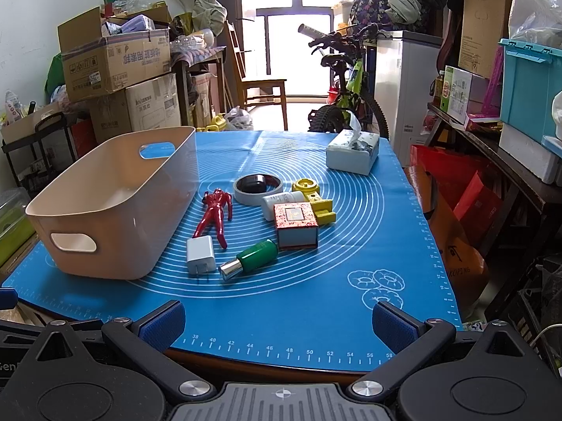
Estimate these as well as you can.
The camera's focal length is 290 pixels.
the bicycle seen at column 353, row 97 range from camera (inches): 44.3
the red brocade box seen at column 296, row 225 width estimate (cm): 5.4
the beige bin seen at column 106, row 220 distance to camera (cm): 27.0
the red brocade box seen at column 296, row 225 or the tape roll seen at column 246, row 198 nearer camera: red brocade box
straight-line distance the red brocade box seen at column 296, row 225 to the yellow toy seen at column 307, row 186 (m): 0.135
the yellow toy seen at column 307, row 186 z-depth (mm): 481
